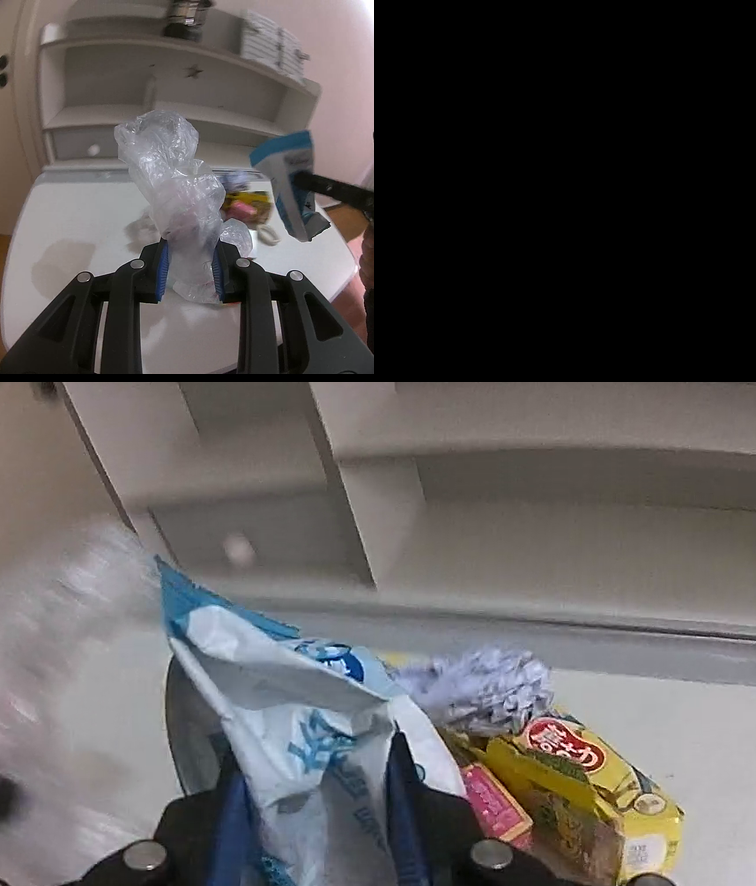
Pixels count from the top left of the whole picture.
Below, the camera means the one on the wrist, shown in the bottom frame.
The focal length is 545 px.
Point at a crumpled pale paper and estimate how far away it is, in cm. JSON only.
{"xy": [479, 686], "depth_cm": 22.4}
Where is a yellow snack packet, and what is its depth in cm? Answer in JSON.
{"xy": [589, 796], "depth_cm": 18.8}
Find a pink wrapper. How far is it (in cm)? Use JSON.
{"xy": [497, 805], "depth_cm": 21.8}
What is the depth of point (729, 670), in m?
0.27
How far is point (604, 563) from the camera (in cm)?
38.8
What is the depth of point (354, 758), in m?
0.12
